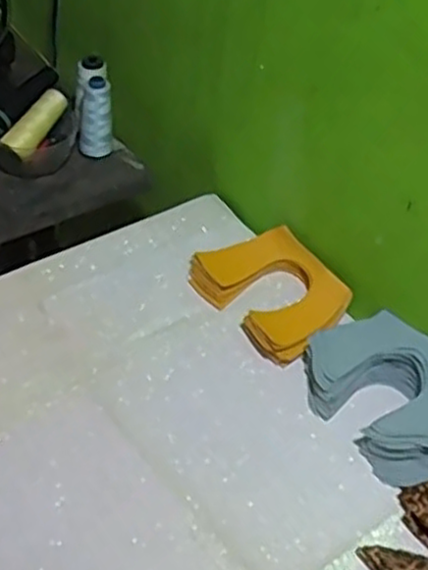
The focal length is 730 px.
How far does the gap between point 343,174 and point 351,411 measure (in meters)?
0.235

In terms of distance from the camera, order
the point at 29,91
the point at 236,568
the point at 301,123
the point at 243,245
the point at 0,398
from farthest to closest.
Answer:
1. the point at 29,91
2. the point at 243,245
3. the point at 301,123
4. the point at 0,398
5. the point at 236,568

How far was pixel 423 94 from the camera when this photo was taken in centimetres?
63.2

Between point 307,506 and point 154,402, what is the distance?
165 mm

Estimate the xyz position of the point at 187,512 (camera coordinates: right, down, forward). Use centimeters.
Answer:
(-2.3, 18.6, 64.9)

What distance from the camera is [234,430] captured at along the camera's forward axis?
2.351ft

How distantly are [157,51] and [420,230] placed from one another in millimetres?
436

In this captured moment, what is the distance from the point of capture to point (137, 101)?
996 millimetres

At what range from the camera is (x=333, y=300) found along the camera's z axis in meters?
0.792

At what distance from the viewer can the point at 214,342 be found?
0.783 meters

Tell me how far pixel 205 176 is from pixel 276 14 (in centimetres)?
26.5

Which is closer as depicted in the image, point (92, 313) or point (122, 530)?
point (122, 530)

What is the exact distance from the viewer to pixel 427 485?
67.4 cm

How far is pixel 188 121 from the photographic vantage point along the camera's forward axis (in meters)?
0.918

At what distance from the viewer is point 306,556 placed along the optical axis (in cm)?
63.3

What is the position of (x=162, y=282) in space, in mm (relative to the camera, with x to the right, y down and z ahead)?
(-57, -5, 816)

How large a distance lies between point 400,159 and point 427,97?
7.1 centimetres

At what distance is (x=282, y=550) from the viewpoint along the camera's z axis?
63.5cm

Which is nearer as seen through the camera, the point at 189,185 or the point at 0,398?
the point at 0,398

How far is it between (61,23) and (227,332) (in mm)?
574

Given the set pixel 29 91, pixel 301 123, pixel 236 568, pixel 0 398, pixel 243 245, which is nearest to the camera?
pixel 236 568

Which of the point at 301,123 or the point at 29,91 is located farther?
the point at 29,91

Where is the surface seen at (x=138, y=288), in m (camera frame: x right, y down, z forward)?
(-0.083, 0.002, 0.808)
